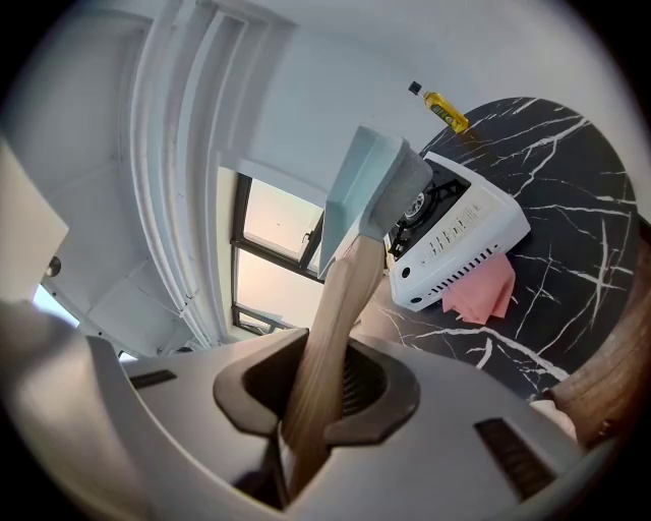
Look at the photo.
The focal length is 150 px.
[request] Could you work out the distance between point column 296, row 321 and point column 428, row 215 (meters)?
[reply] Around 2.955 m
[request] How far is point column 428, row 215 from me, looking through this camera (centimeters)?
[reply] Around 27.9 cm
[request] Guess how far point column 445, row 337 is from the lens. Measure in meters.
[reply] Around 0.218 m
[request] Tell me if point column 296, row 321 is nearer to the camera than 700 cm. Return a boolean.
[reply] True
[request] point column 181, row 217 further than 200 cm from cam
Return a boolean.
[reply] False
